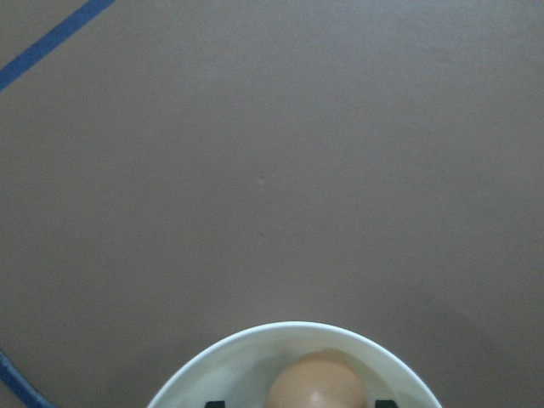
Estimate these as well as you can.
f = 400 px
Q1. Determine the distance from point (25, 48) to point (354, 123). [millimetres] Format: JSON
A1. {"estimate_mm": 182}

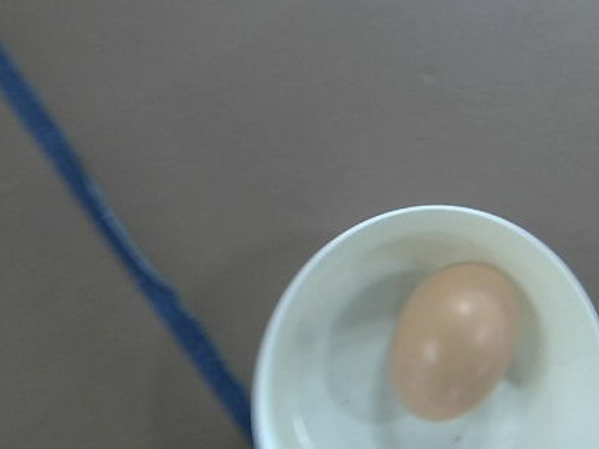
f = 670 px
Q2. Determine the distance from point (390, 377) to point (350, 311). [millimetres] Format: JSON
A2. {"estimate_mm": 30}

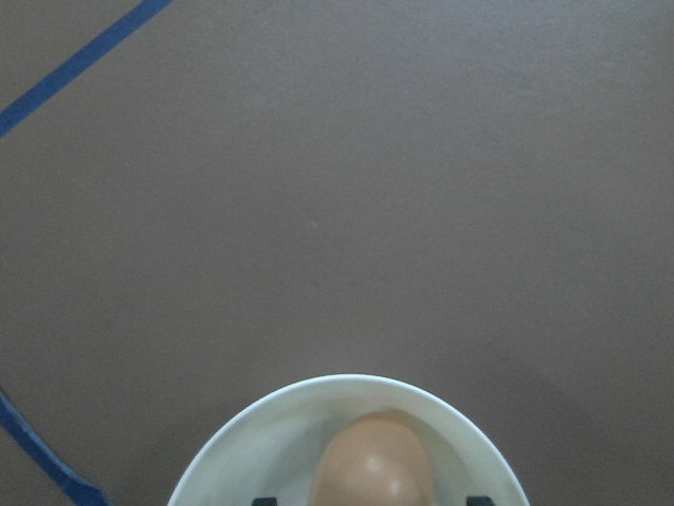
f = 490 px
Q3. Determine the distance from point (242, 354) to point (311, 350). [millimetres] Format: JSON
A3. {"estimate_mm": 29}

